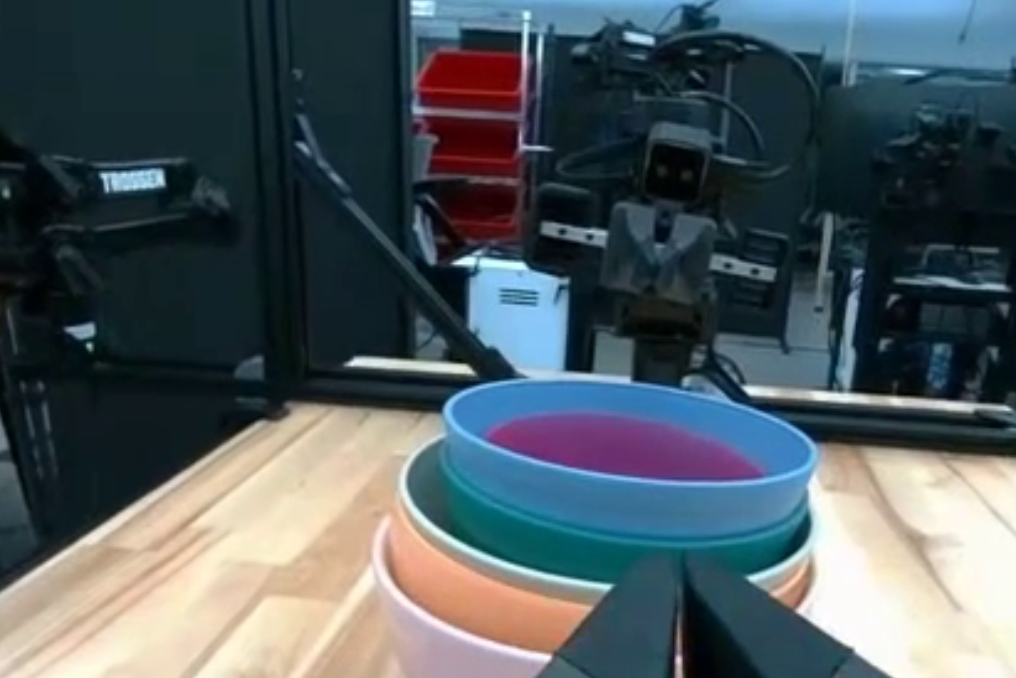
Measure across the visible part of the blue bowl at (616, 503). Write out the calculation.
Real span ≈ 13.0 cm
Edge pixels: (448, 438), (809, 480)
Span in the image = √((809 − 448)² + (480 − 438)²) = 363 px
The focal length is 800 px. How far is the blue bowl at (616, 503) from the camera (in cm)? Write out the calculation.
Depth = focal length × real span / span in the image = 800 × 13.0 / 363 = 28.7 cm
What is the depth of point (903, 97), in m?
2.37
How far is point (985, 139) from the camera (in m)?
2.25
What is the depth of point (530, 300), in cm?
215.8
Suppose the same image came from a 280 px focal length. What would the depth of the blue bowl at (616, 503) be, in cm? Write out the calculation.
Depth = focal length × real span / span in the image = 280 × 13.0 / 363 = 10.0 cm
